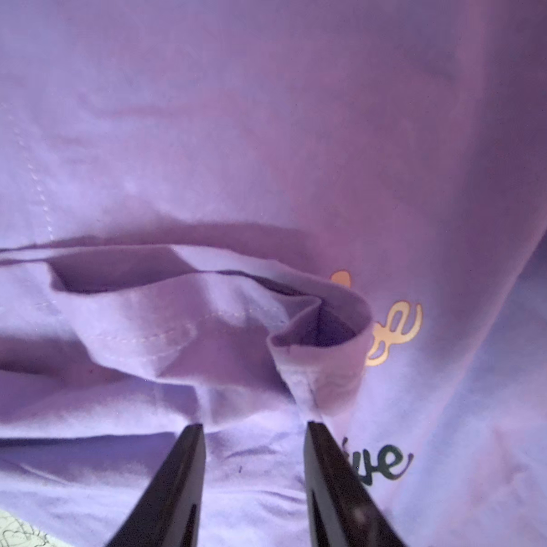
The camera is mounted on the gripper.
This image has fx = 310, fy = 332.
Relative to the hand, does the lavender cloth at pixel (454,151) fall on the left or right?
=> right
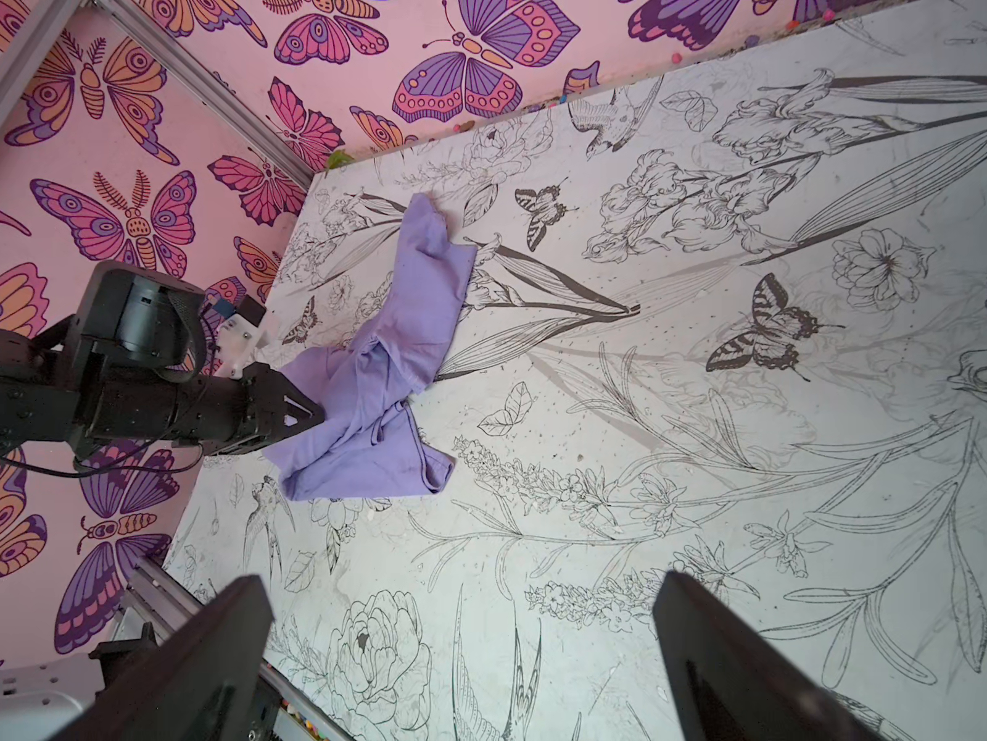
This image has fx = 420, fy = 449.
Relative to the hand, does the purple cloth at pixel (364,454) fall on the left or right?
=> left
